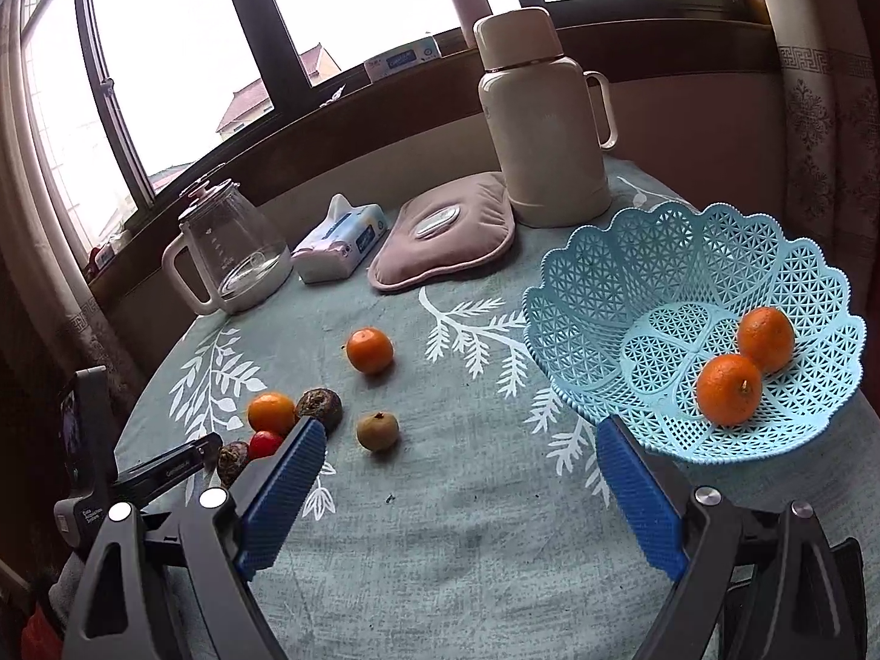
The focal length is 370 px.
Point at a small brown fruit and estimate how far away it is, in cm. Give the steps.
Pixel: (378, 430)
Endpoints: (356, 431), (399, 431)
Apparent size = 399 - 356 = 43 px
Real size ≈ 2.9 cm
Distance = focal length * real size / apparent size = 370 * 2.9 / 43 = 25.0 cm
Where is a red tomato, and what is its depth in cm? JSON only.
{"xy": [264, 443], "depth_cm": 25.0}
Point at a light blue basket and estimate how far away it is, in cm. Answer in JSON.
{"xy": [630, 309], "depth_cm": 25.5}
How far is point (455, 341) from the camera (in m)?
0.299
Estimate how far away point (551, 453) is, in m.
0.197
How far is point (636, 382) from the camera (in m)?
0.214
